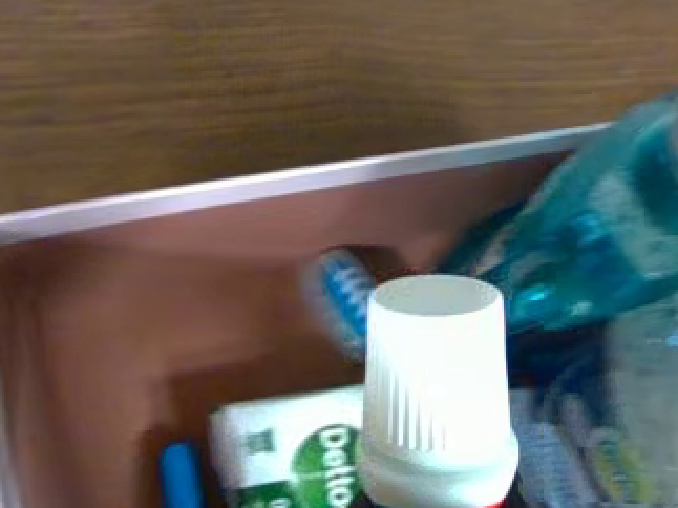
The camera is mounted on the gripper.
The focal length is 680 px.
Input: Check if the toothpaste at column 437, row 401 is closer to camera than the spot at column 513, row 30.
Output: Yes.
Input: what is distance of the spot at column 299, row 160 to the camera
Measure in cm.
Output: 26.7
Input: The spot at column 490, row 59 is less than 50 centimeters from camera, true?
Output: Yes.
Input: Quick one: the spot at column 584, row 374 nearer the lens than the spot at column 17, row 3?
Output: Yes.
